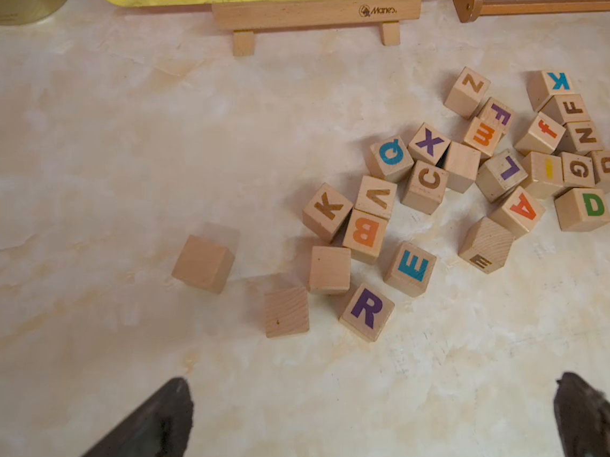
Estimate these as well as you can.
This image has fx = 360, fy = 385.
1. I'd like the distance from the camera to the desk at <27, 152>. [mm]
339
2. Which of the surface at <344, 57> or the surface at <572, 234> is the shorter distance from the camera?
surface at <572, 234>
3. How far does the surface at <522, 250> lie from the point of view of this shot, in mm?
295
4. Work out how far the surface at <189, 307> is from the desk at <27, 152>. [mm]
187
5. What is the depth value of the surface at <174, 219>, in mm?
318
